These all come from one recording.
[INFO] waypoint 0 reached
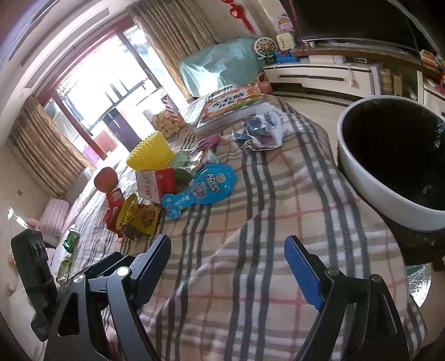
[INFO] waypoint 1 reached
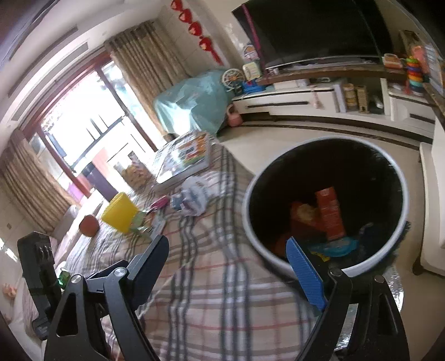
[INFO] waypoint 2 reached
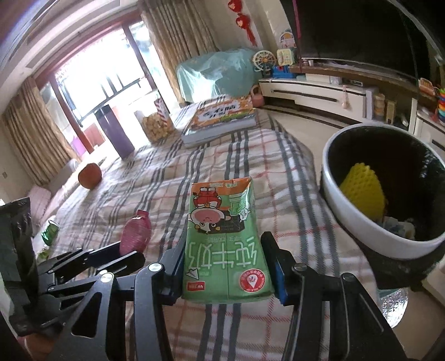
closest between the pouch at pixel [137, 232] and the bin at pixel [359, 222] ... bin
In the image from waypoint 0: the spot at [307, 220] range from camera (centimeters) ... 14
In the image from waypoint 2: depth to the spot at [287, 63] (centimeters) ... 123
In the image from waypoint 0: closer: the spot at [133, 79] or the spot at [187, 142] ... spot at [187, 142]
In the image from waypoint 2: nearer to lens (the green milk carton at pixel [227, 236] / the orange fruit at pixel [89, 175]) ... green milk carton
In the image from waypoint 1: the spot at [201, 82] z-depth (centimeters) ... 176
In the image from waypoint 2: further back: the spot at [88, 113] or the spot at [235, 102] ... spot at [88, 113]
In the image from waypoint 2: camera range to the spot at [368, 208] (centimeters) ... 16
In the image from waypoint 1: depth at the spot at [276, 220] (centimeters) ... 24
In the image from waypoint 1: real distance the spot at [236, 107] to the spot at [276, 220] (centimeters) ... 182
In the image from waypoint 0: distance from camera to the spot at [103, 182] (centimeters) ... 46
